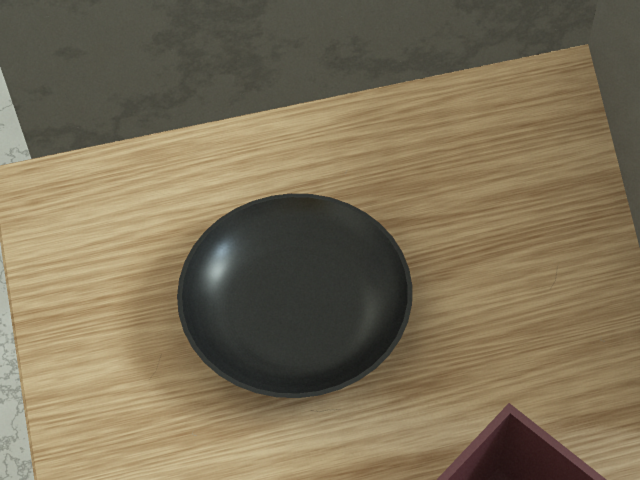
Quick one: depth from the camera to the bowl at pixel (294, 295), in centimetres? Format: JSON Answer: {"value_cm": 87.2}
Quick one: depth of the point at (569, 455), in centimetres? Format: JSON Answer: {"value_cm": 73.1}
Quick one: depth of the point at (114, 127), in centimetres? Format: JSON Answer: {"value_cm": 140.6}
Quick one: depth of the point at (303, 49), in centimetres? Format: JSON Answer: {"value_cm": 137.5}
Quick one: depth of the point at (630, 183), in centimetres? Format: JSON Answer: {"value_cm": 89.8}
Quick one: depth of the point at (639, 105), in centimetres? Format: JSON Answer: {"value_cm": 86.0}
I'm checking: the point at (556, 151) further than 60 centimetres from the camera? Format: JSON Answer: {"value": true}
